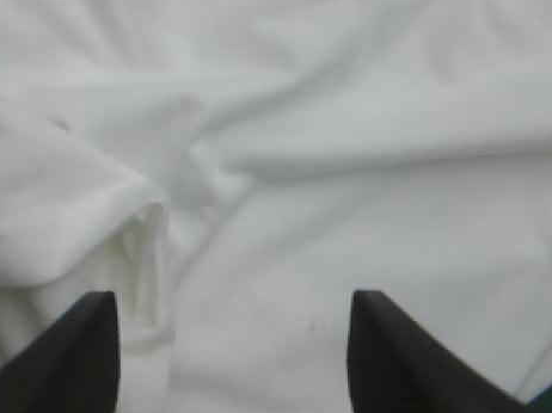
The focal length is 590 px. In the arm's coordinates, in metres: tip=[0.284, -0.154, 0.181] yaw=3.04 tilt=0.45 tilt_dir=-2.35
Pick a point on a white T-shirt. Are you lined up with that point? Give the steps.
White T-shirt: at (333, 99)
Going straight down, the gripper lands at: (156, 259)
Error right in the picture ≈ 0.074 m
Error up in the picture ≈ 0.061 m
Picture right, in the arm's axes = (cos(yaw), sin(yaw)) = (cos(3.04), sin(3.04)) = (-0.995, 0.101)
Picture up, in the arm's axes = (-sin(yaw), cos(yaw)) = (-0.101, -0.995)
Move = error right × picture right + error up × picture up = 0.074 × (-0.995, 0.101) + 0.061 × (-0.101, -0.995) = (-0.080, -0.053) m
Goal = tip + move = (0.284, -0.154) + (-0.080, -0.053) = (0.204, -0.207) m
Distance to move = √((-0.080)² + (-0.053)²) = 0.096 m
Lined up (within 0.02 m)? 0.096 ≥ 0.02, so no
